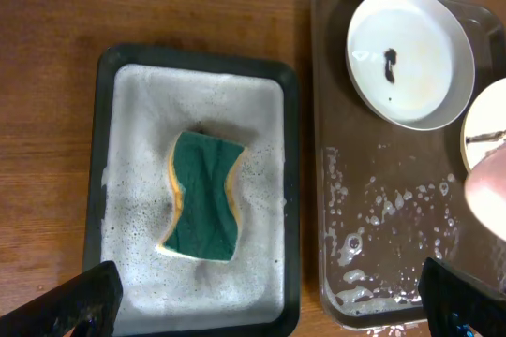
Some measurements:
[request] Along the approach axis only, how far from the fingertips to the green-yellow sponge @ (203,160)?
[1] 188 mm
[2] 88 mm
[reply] 1
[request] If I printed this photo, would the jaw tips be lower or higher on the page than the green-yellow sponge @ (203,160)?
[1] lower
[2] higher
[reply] 1
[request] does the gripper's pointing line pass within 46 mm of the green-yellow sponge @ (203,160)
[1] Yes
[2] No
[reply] 2
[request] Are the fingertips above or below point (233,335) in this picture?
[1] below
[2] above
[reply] 2
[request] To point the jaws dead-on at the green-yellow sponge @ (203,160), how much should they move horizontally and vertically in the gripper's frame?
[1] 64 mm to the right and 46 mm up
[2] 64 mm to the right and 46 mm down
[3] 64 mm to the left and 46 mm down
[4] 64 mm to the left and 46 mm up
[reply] 3
